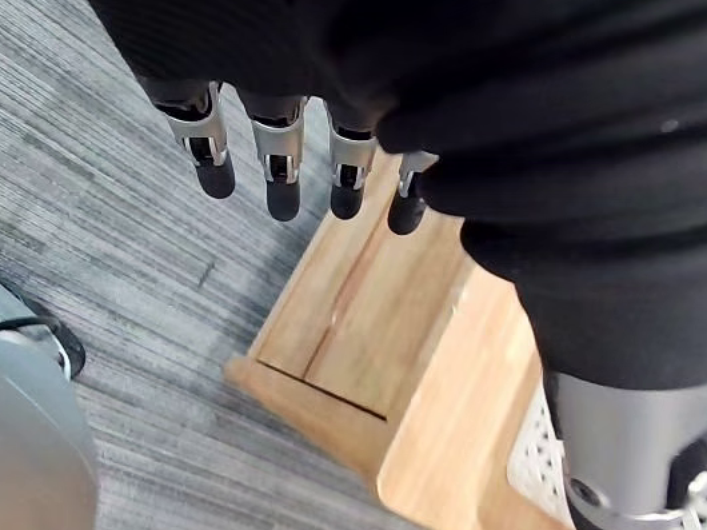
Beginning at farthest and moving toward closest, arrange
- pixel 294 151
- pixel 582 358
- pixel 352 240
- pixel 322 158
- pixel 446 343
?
pixel 322 158 → pixel 352 240 → pixel 446 343 → pixel 294 151 → pixel 582 358

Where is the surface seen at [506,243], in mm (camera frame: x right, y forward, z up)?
(24, 63, 3)

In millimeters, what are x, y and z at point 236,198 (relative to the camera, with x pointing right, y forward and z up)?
(-185, 656, 106)

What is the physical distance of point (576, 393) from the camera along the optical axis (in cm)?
7.2

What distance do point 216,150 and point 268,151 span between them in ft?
0.065

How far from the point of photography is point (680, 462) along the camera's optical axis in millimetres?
70

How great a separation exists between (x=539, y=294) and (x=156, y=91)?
0.104 meters

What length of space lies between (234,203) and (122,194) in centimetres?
15.1

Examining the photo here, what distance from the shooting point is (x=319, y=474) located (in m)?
0.697

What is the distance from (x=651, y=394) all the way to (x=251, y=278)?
24.96 inches

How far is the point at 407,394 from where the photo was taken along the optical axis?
0.782 ft

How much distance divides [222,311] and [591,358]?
2.052 ft

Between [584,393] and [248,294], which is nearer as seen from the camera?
[584,393]

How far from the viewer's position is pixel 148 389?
58.8 centimetres

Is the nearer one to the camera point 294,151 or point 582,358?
point 582,358

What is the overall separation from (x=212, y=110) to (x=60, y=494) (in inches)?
4.37

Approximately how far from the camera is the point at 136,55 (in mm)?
86

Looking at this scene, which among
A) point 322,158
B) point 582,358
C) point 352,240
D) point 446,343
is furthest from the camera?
point 322,158

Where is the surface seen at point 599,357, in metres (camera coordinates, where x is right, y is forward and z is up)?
(0.040, 0.064, -0.015)

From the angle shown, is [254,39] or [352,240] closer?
[254,39]

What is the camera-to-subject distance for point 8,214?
52.6cm

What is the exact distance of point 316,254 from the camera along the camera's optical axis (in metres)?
0.540

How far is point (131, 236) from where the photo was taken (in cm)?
58.7
